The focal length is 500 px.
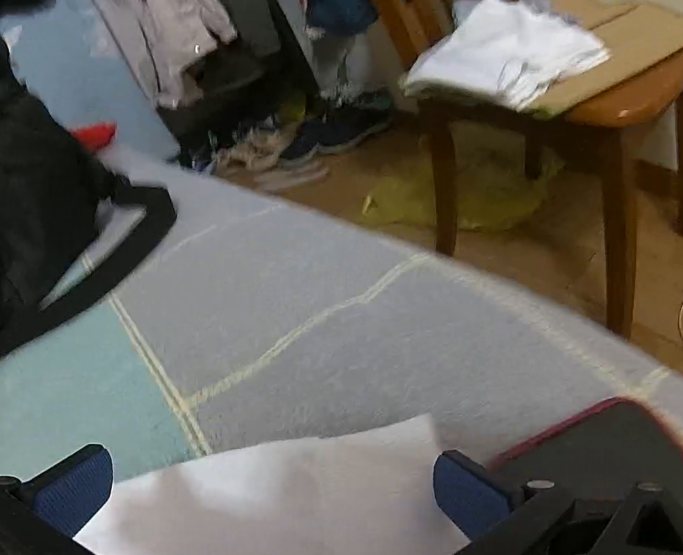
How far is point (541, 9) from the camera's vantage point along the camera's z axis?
70.7 centimetres

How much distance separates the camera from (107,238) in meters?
0.42

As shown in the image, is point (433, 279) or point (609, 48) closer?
point (433, 279)

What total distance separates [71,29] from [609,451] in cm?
183.1

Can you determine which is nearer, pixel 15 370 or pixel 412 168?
pixel 15 370

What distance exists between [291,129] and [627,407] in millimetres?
1779

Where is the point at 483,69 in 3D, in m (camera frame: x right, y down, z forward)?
(0.195, -0.279, 0.614)

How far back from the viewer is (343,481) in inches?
6.29

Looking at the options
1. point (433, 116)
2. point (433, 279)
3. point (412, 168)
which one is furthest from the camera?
point (412, 168)

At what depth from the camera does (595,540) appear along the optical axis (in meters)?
0.08

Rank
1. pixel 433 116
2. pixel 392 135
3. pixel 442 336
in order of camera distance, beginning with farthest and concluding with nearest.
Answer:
1. pixel 392 135
2. pixel 433 116
3. pixel 442 336

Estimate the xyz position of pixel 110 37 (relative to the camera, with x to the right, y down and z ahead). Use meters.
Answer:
(-0.760, -0.862, 1.468)

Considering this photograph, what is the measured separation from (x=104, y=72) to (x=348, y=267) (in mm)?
1624

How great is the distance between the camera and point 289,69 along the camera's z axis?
173.3 centimetres

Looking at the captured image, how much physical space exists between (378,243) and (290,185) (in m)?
1.28

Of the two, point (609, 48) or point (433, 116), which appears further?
point (433, 116)

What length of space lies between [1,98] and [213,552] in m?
0.40

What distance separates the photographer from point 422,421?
0.17 metres

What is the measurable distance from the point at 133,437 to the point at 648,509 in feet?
0.68

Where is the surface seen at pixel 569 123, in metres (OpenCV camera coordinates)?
(0.283, -0.193, 0.552)

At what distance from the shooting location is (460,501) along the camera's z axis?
4.29 inches

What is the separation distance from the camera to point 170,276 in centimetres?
31.8

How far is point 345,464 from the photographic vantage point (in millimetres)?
165
